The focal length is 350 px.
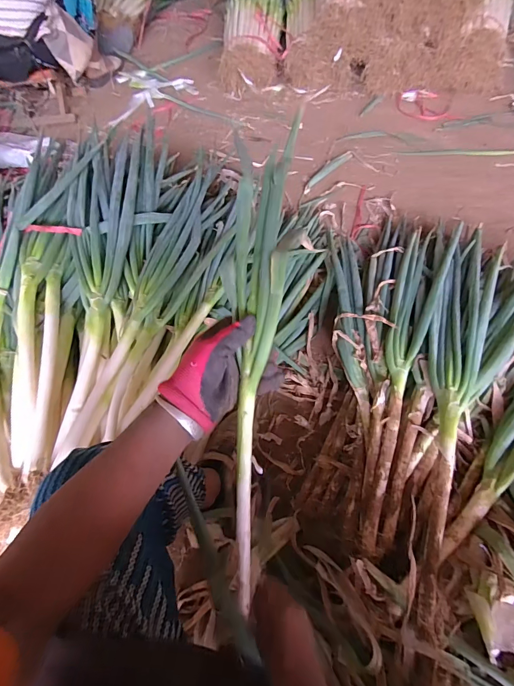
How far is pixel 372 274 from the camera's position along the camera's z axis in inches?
35.56

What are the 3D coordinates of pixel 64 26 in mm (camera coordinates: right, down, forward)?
(-688, -1131, 1208)

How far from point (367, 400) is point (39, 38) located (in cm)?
160.2

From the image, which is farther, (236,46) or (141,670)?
(236,46)

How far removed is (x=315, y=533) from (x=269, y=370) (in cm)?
44.4

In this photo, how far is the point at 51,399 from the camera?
0.64 metres

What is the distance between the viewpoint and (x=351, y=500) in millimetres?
652

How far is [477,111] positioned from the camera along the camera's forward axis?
1.30m

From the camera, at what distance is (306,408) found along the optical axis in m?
0.82

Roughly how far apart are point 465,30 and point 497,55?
15.2 cm

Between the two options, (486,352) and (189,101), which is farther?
(189,101)

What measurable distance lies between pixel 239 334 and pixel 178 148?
1231mm

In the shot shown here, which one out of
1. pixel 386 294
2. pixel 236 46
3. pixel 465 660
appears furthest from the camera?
pixel 236 46

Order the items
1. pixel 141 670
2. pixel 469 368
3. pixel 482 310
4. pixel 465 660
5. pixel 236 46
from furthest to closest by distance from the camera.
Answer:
pixel 236 46 > pixel 482 310 > pixel 469 368 > pixel 465 660 > pixel 141 670

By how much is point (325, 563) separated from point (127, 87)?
196.6 cm

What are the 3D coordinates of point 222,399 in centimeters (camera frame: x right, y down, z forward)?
(-3.4, 5.7, 34.9)

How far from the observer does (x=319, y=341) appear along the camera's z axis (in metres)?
0.91

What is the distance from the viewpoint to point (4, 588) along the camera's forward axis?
26.9 cm

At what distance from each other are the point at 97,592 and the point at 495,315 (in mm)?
857

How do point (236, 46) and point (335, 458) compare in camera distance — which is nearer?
point (335, 458)

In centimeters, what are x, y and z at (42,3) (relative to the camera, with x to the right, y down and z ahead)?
(-74.1, -117.2, 116.7)

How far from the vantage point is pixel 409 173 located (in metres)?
1.16

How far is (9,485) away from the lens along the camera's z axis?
575 mm
